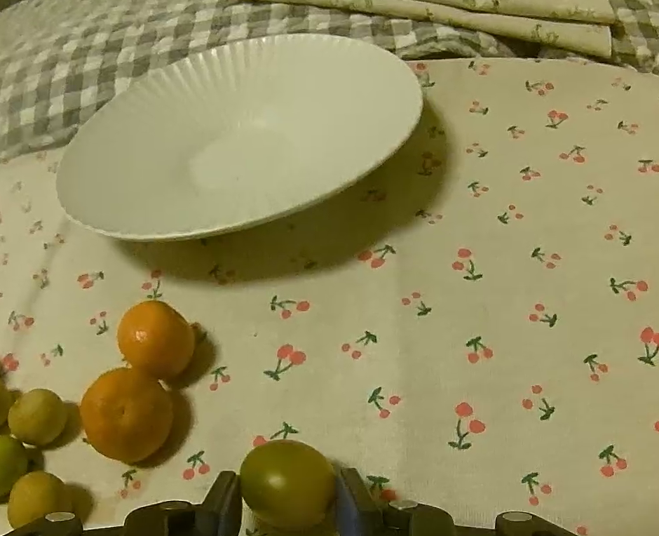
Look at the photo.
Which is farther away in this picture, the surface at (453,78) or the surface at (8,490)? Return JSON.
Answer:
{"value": "surface at (453,78)"}
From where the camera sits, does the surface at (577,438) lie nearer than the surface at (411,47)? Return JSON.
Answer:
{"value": true}
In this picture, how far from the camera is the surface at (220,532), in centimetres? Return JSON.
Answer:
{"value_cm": 9}
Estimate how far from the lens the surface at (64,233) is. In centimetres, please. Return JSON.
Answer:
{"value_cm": 30}
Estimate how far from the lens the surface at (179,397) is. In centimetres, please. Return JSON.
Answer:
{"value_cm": 21}
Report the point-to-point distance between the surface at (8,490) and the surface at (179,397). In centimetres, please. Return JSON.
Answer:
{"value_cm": 9}
